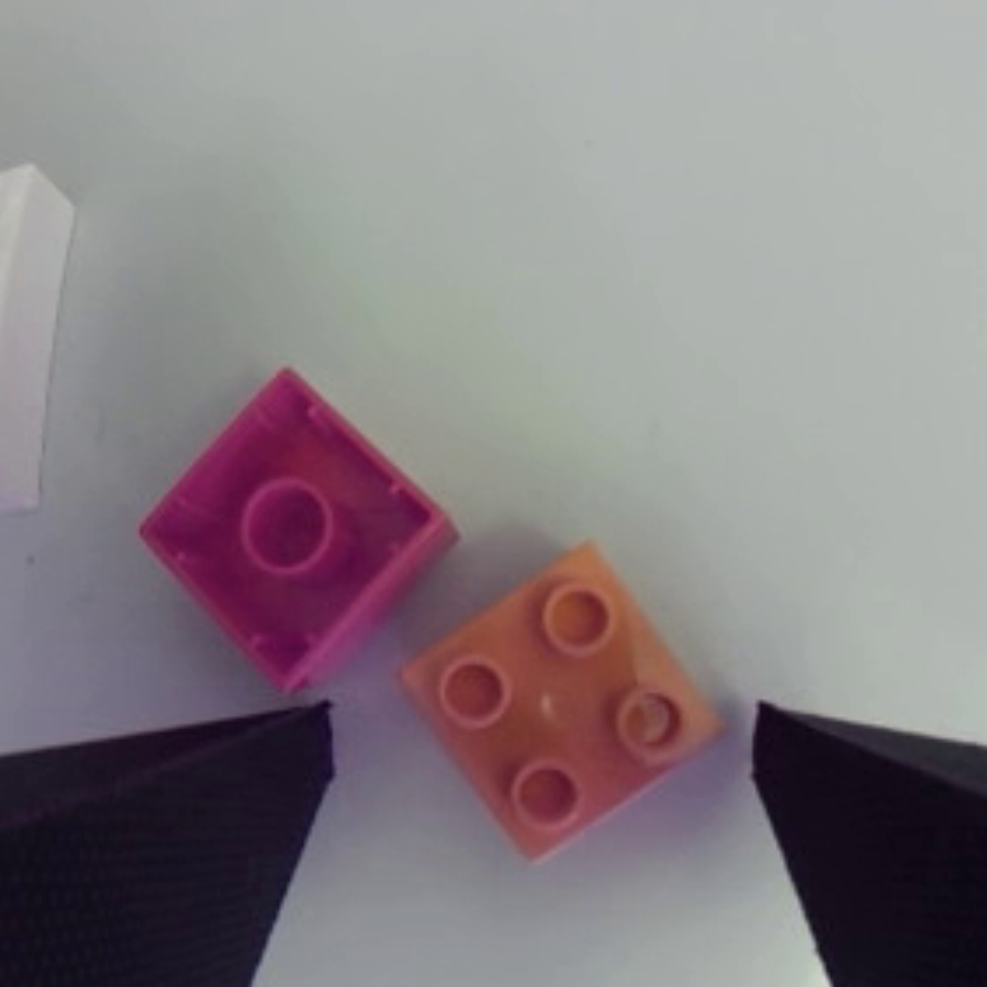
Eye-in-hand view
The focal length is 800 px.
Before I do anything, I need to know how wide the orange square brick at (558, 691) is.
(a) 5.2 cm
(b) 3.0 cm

(b) 3.0 cm

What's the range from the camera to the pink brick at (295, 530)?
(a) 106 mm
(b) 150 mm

(a) 106 mm

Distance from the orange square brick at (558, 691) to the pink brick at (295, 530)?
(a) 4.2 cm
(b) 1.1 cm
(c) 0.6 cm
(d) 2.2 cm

(a) 4.2 cm

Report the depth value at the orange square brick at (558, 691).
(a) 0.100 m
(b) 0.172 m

(a) 0.100 m

